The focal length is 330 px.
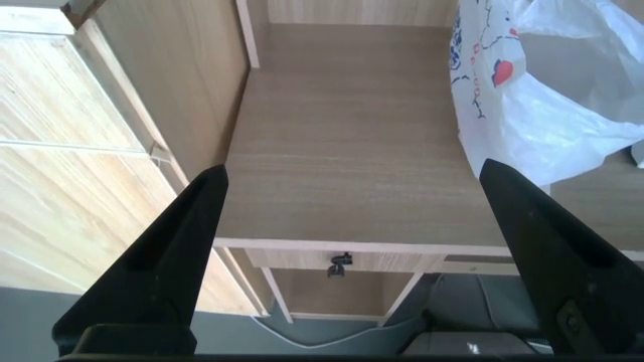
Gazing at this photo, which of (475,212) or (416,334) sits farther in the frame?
(416,334)

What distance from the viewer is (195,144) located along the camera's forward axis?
0.412 m

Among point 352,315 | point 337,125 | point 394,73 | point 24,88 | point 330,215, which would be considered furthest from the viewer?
point 352,315

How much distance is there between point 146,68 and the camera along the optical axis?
30.0 centimetres

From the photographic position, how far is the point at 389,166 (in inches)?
17.89

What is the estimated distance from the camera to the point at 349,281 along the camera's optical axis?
3.136ft

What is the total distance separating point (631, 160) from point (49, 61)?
68.3 cm

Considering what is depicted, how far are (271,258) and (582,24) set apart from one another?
1.705 ft

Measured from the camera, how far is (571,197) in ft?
1.406

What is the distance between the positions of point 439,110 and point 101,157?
45.6cm

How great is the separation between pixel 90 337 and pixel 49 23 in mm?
243

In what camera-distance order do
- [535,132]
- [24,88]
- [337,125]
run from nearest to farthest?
[24,88], [535,132], [337,125]

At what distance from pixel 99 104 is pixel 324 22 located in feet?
1.584

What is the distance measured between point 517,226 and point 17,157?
1.506ft

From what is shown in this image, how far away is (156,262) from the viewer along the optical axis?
8.4 cm

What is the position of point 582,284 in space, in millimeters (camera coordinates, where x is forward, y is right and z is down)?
(77, 63, 23)

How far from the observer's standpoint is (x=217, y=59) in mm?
453

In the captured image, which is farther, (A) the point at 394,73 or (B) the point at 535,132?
(A) the point at 394,73

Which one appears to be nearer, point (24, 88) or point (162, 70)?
point (24, 88)

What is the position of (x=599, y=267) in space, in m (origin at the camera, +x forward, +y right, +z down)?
(0.080, 0.069, 0.020)

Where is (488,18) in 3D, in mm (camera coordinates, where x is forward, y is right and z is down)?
(360, 190, -185)

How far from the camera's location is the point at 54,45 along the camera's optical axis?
23.4 centimetres

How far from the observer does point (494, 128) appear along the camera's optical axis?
0.357 meters
